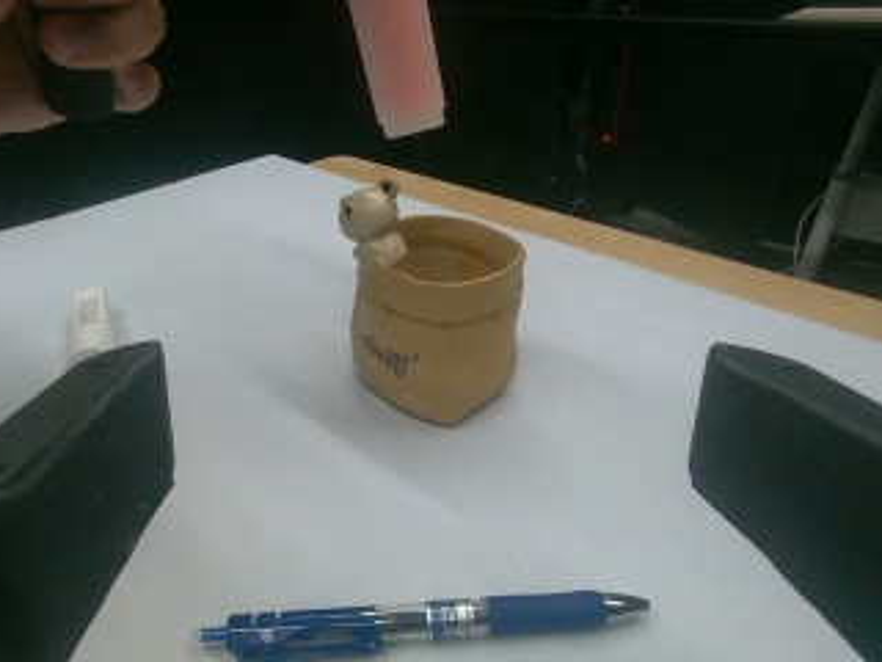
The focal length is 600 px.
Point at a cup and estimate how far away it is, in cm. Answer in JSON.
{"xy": [436, 315], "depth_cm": 25.2}
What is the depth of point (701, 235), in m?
1.764
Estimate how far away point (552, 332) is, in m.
0.354
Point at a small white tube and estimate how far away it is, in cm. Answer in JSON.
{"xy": [92, 324], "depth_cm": 33.8}
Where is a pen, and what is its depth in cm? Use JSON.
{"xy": [428, 622], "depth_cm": 19.4}
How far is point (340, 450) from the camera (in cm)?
27.5
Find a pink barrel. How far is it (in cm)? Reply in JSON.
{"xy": [395, 62], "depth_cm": 21.1}
